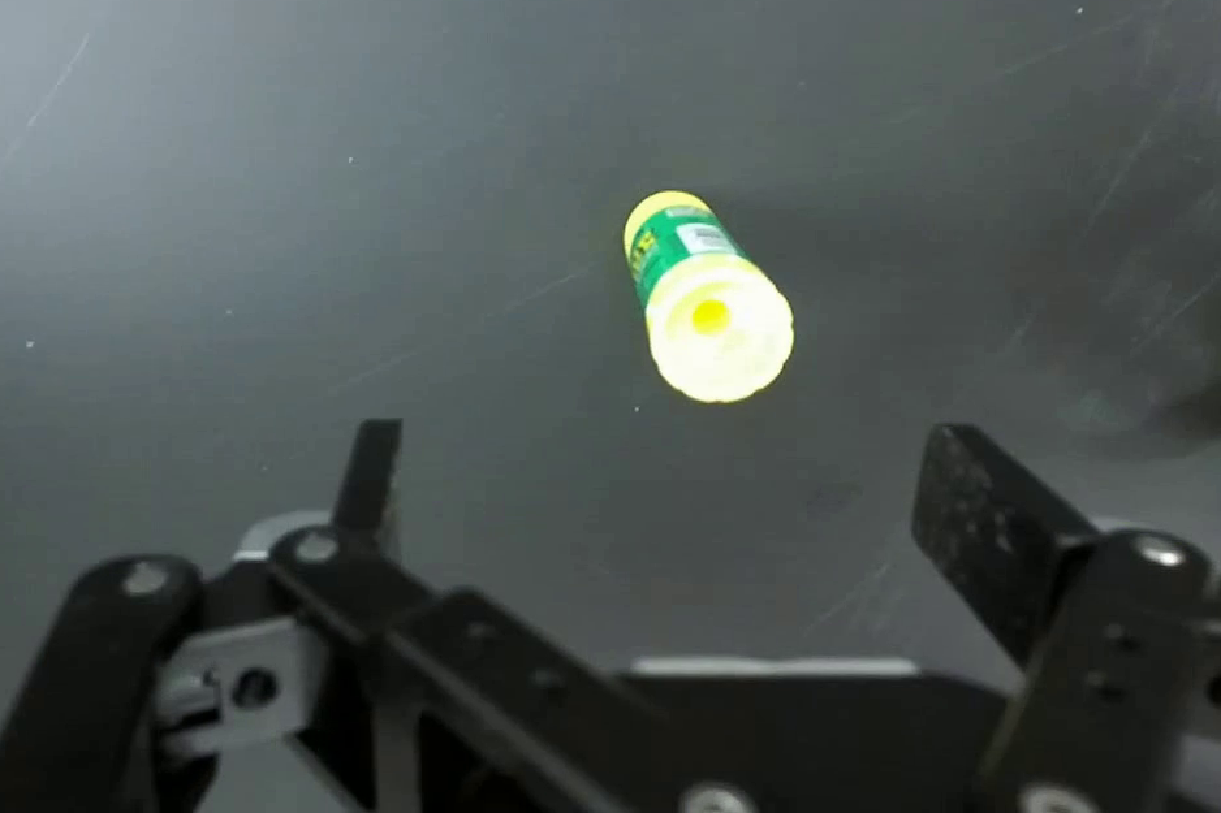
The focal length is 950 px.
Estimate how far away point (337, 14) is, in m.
0.306
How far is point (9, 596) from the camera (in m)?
0.386
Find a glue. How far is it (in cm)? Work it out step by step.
Position in the image: (719, 310)
Edges: (649, 340), (746, 258)
Span in the image = √((746 - 649)² + (340 - 258)²) = 127 px
Actual span ≈ 2.8 cm
Distance from the camera = focal length · actual span / span in the image = 950 · 2.8 / 127 = 20.9 cm
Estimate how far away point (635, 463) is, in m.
0.347
